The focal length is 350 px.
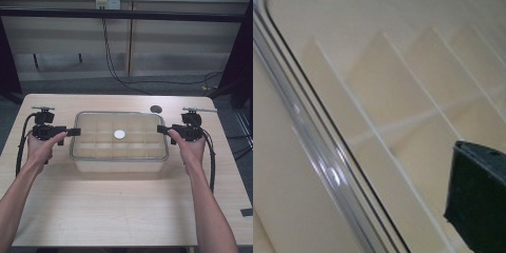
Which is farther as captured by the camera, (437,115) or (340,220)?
(437,115)

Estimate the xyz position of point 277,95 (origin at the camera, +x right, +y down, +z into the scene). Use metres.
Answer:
(-0.035, -0.011, 0.117)

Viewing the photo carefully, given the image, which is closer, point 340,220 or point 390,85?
point 340,220

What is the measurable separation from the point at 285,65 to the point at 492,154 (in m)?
0.07

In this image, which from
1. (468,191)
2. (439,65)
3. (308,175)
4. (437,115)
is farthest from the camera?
(439,65)

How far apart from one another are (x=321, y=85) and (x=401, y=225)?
3.35 inches

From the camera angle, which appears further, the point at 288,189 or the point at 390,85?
the point at 390,85

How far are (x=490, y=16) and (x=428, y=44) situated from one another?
7.5 centimetres

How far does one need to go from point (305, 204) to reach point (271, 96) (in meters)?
0.04

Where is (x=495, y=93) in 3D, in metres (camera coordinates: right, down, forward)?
(0.083, -0.024, 0.286)

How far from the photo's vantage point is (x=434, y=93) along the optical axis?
28.2cm

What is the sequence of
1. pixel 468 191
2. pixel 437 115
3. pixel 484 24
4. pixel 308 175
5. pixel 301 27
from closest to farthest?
pixel 468 191 → pixel 308 175 → pixel 301 27 → pixel 437 115 → pixel 484 24

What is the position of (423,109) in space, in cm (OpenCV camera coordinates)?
(2.5, -1.0, 22.4)

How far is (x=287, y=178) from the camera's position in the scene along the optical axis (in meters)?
0.13

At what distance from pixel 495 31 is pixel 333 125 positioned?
246 mm

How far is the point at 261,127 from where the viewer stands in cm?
13.8

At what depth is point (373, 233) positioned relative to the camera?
0.10 metres

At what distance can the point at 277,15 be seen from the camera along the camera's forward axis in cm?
15.6

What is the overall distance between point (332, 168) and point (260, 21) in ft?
0.21

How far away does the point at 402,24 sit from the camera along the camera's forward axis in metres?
0.25

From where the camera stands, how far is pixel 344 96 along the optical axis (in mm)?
185

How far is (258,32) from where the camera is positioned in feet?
0.40

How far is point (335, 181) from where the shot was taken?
0.358 feet
